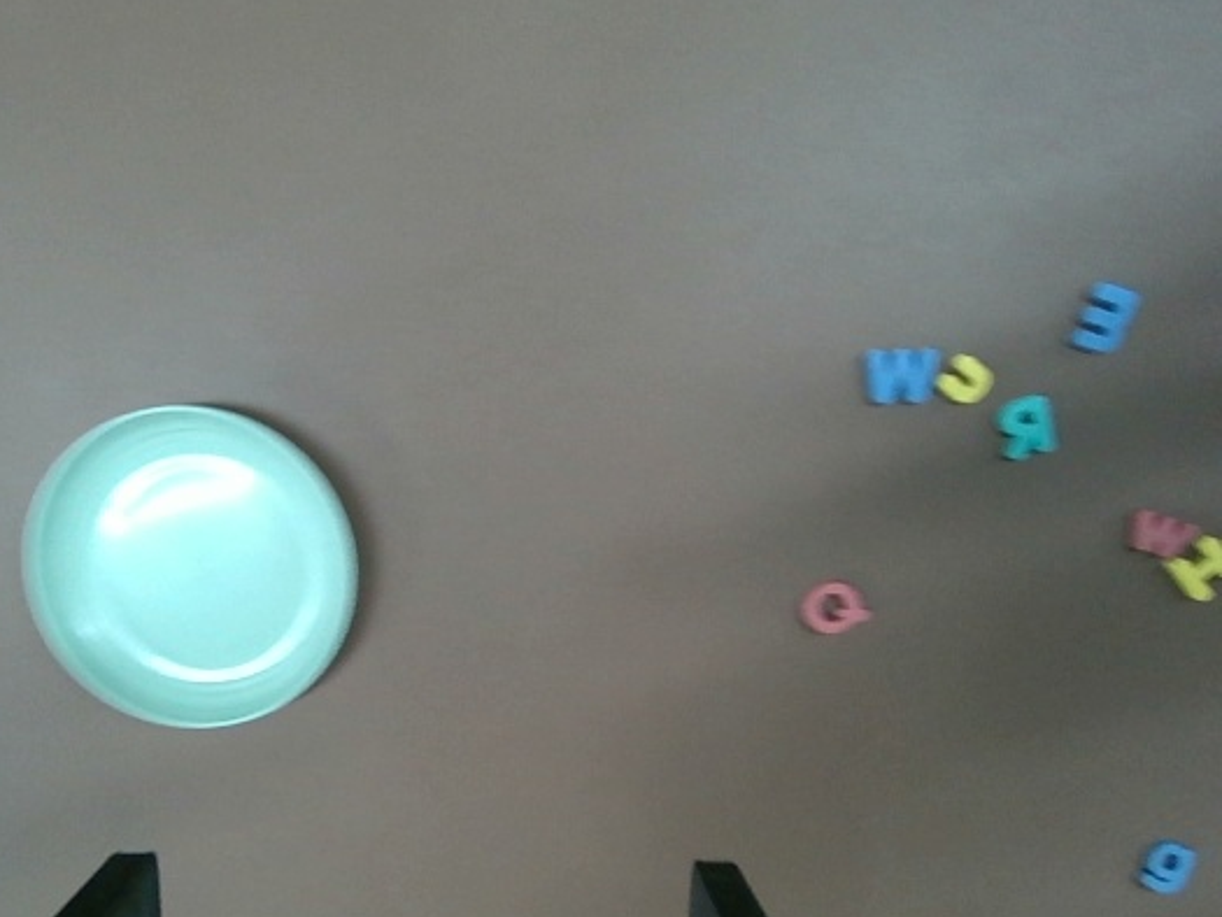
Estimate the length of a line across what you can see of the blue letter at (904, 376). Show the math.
Actual span ≈ 4.0 cm
Endpoints: (867, 378), (935, 375)
Span in pixels = √((935 - 867)² + (378 - 375)²) = 68 px
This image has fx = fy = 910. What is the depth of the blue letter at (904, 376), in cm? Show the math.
Distance from the camera = focal length × actual span / span in pixels = 910 × 4.0 / 68 = 53.5 cm
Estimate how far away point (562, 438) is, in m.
0.548
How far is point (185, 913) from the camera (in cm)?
61.8
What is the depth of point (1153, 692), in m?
0.568
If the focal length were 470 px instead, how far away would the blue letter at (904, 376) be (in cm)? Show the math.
Distance from the camera = focal length × actual span / span in pixels = 470 × 4.0 / 68 = 27.6 cm
